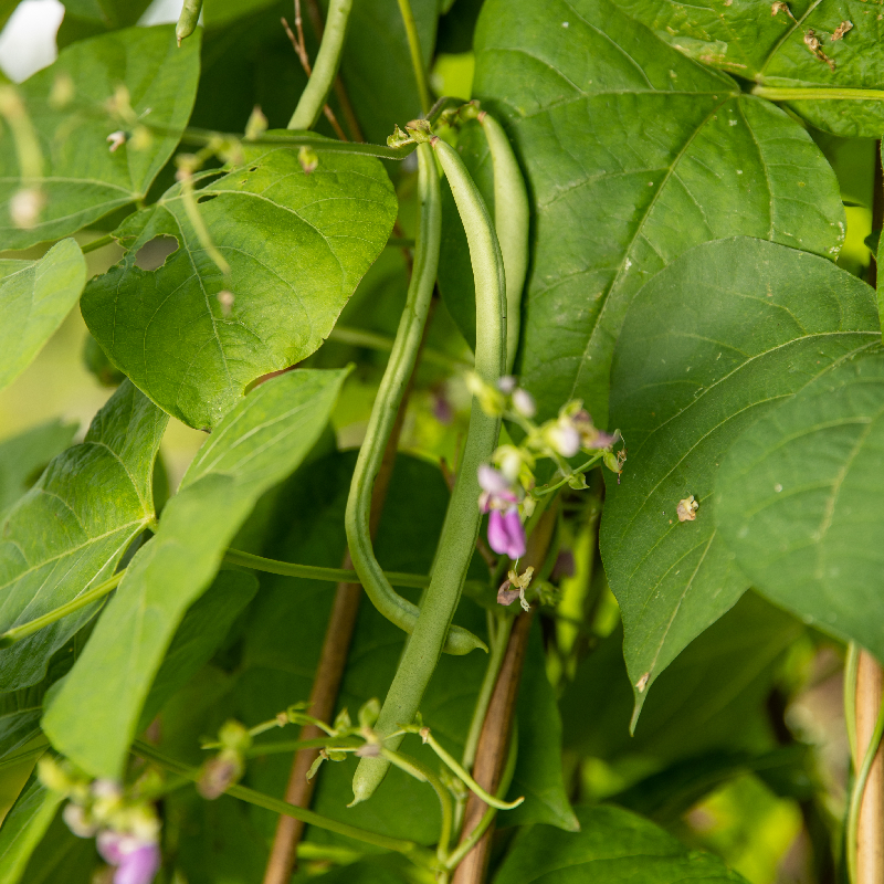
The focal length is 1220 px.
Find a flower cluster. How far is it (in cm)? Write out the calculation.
Position in the image: (524, 456)
Endpoints: (495, 551), (570, 401)
Size in the image = sqrt((570 - 495)**2 + (551 - 401)**2) = 168 px
Real size ~ 3.9 cm
Depth = focal length * real size / size in the image = 1220 * 3.9 / 168 = 28.3 cm
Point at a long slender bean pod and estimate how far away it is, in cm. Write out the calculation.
Position in the image: (463, 486)
Endpoints: (369, 796), (452, 149)
Size in the image = sqrt((452 - 369)**2 + (796 - 149)**2) = 652 px
Real size ~ 17.9 cm
Depth = focal length * real size / size in the image = 1220 * 17.9 / 652 = 33.5 cm
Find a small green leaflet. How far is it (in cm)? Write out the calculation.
Position in the image: (182, 565)
Endpoints: (63, 754), (305, 369)
Size in the image = sqrt((305 - 63)**2 + (754 - 369)**2) = 455 px
Real size ~ 10.0 cm
Depth = focal length * real size / size in the image = 1220 * 10.0 / 455 = 26.8 cm
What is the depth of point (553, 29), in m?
0.387
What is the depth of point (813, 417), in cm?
29.2
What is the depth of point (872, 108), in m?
0.377
